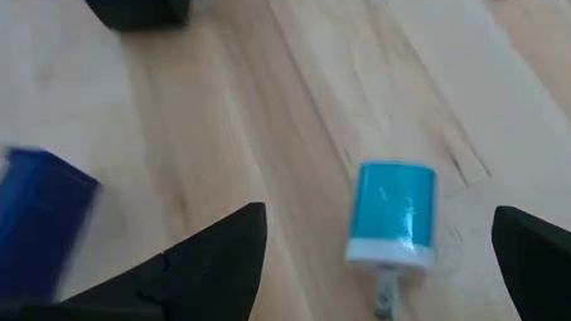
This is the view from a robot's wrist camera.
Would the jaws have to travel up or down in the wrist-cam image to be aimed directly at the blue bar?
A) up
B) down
B)

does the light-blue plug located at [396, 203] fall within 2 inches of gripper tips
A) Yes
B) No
A)

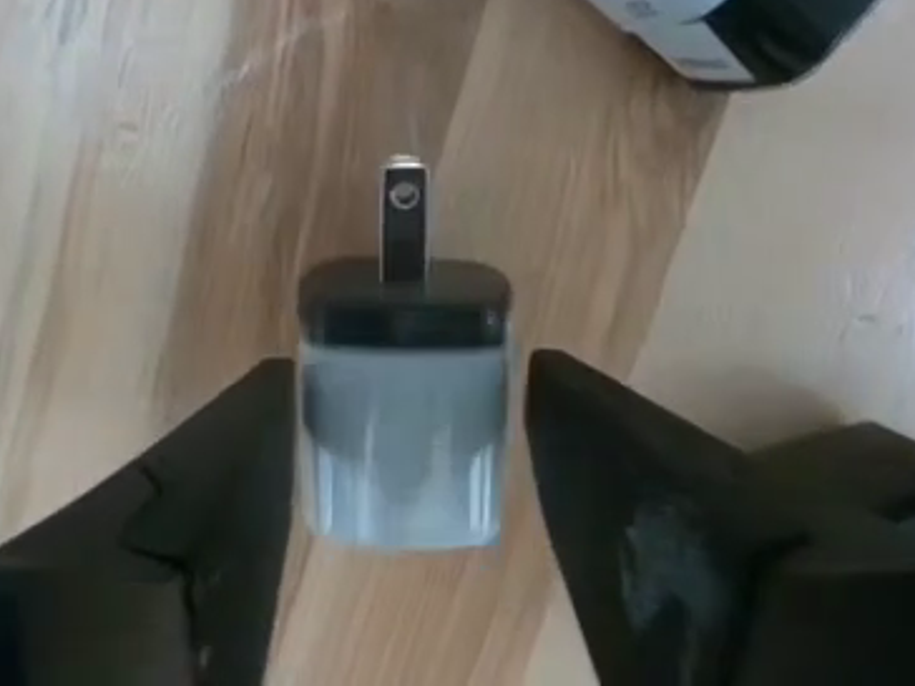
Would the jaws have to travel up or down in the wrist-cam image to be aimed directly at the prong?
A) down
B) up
B)

